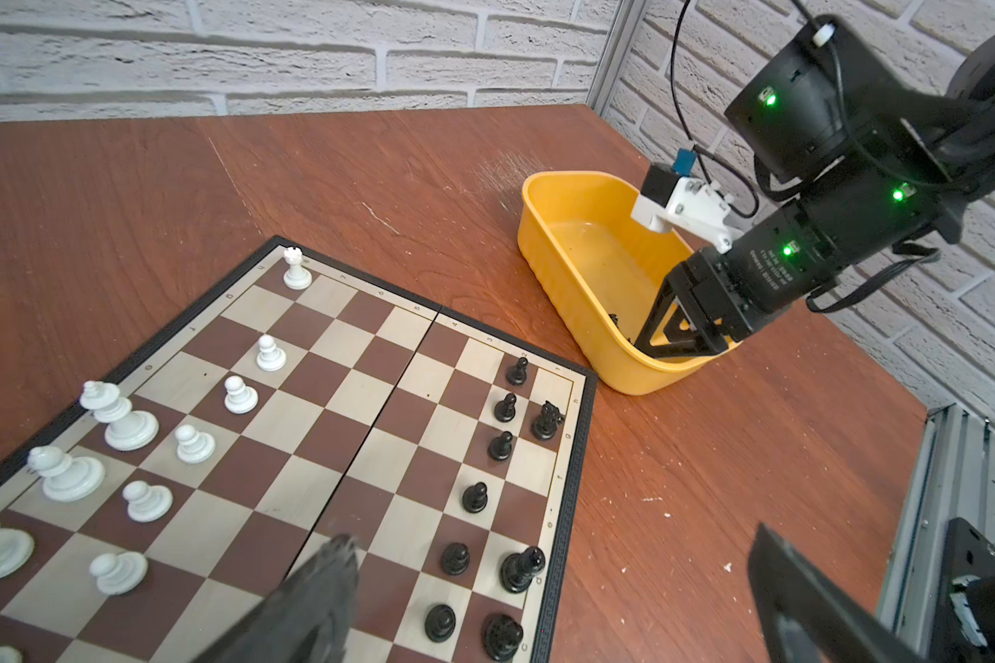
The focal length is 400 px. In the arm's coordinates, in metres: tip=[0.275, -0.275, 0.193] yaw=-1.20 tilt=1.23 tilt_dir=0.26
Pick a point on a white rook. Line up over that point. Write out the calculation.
White rook: at (297, 269)
Where the gripper would land: (458, 646)
Gap right in the image ≈ -0.155 m
Gap up in the image ≈ 0.209 m
Image right, in the arm's axes = (cos(yaw), sin(yaw)) = (cos(-1.20), sin(-1.20)) = (0.362, -0.932)
Image up, in the arm's axes = (-sin(yaw), cos(yaw)) = (0.932, 0.362)
Move = gap right · image right + gap up · image up = -0.155 · (0.362, -0.932) + 0.209 · (0.932, 0.362) = (0.139, 0.220) m
Goal = tip + move = (0.275, -0.275) + (0.139, 0.220) = (0.414, -0.055) m
Length of the move = √(0.139² + 0.220²) = 0.260 m
Lined up before the move (within 0.02 m)? 0.260 ≥ 0.02, so no
